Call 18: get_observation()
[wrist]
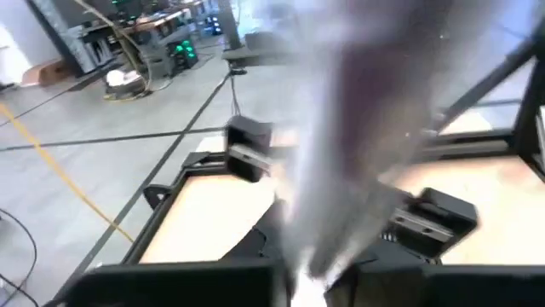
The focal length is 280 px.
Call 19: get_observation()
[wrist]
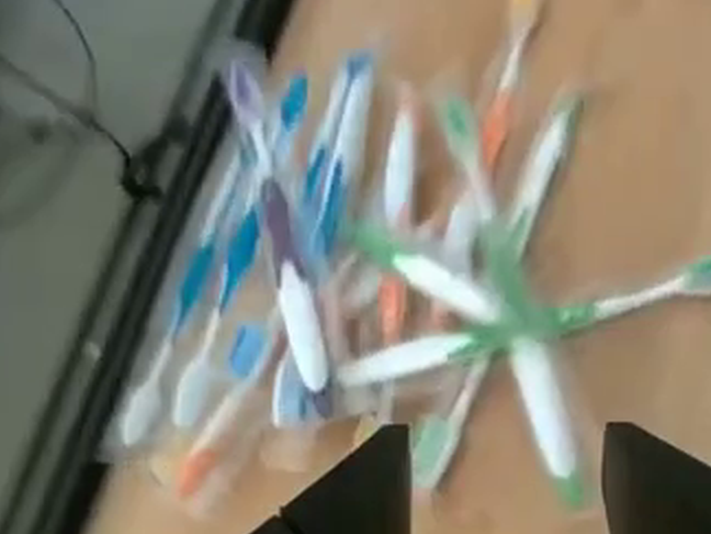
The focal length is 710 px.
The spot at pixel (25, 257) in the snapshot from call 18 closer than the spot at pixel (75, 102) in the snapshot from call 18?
yes
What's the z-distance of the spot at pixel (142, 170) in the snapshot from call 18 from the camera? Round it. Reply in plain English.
It's 2.3 m away.
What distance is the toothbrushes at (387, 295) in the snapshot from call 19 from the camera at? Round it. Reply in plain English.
Looks like 0.3 m.
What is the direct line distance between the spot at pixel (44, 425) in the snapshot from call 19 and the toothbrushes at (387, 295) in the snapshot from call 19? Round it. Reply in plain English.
It comes to 1.5 m.
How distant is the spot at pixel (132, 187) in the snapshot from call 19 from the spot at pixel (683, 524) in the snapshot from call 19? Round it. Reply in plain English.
roughly 1.6 m
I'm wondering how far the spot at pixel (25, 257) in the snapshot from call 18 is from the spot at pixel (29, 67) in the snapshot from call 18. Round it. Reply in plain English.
About 4.9 m, straight-line.
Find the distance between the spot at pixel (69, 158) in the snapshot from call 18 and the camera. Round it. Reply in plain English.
2.8 m or so.
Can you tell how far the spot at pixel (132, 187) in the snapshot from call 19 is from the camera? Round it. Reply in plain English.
It's about 1.6 m away.
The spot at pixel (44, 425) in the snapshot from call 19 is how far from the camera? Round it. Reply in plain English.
Depth: 1.6 m.
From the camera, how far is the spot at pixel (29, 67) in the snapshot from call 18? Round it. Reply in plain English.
The depth is 5.0 m.
